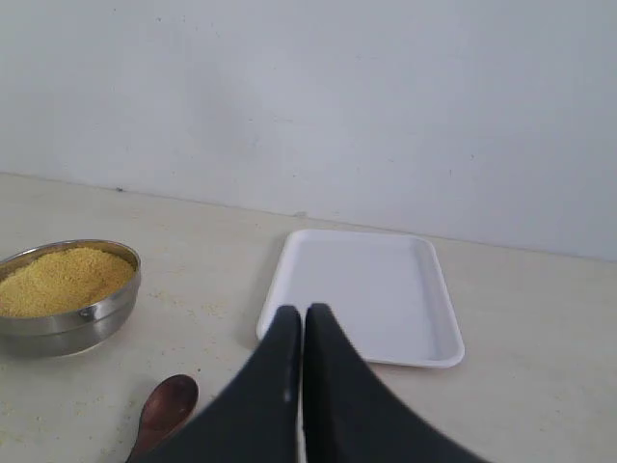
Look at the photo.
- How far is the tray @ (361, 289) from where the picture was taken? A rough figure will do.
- Estimated at 55 centimetres.
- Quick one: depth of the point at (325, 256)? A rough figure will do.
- Its depth is about 62 centimetres.
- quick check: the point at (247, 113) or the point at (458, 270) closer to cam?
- The nearer one is the point at (458, 270).
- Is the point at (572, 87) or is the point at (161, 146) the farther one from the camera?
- I think the point at (161, 146).
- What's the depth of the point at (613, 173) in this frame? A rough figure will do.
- 59 centimetres from the camera.
